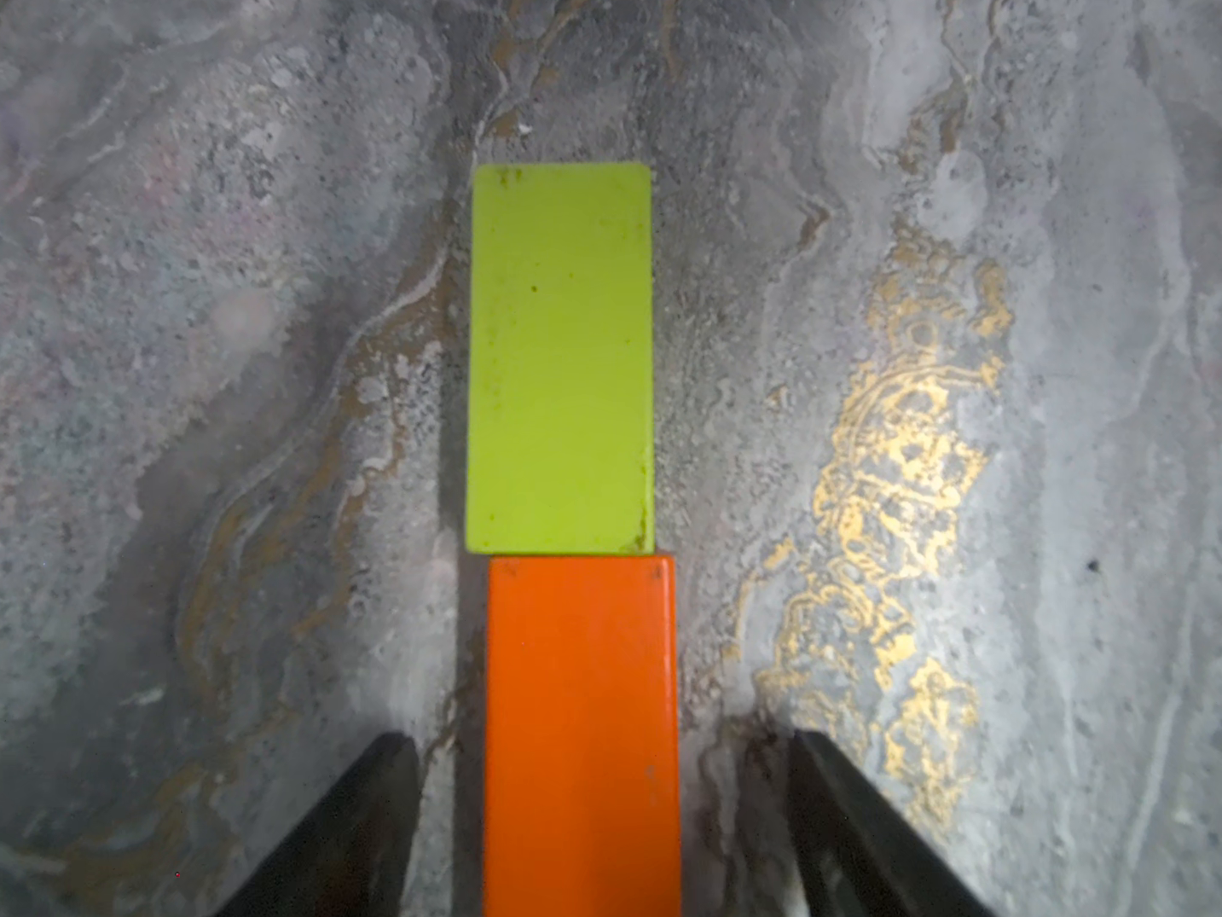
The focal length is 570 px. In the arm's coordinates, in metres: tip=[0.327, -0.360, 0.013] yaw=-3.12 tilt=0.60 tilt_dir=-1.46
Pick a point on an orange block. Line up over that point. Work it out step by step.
Orange block: pixel (579, 871)
Where the gripper would land: (605, 766)
Gap right in the picture ≈ -0.003 m
Gap up in the picture ≈ -0.008 m
Picture right, in the arm's axes = (cos(yaw), sin(yaw)) = (cos(-3.12), sin(-3.12)) = (-1.000, -0.022)
Picture up, in the arm's axes = (-sin(yaw), cos(yaw)) = (0.022, -1.000)
Move = gap right × picture right + gap up × picture up = -0.003 × (-1.000, -0.022) + (-0.008) × (0.022, -1.000) = (0.003, 0.008) m
Goal = tip + move = (0.327, -0.360) + (0.003, 0.008) = (0.330, -0.352) m
Distance to move = √(0.003² + 0.008²) = 0.009 m
Lined up before the move (within 0.02 m)? 0.009 < 0.02, so yes
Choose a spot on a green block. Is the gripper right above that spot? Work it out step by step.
Green block: pixel (568, 242)
Where the gripper would land: (605, 766)
Gap right in the picture ≈ -0.005 m
Gap up in the picture ≈ 0.079 m
Picture right, in the arm's axes = (cos(yaw), sin(yaw)) = (cos(-3.12), sin(-3.12)) = (-1.000, -0.022)
Picture up, in the arm's axes = (-sin(yaw), cos(yaw)) = (0.022, -1.000)
Move = gap right × picture right + gap up × picture up = -0.005 × (-1.000, -0.022) + 0.079 × (0.022, -1.000) = (0.007, -0.079) m
Goal = tip + move = (0.327, -0.360) + (0.007, -0.079) = (0.334, -0.439) m
Distance to move = √(0.007² + (-0.079)²) = 0.079 m
Lined up (within 0.02 m)? 0.079 ≥ 0.02, so no
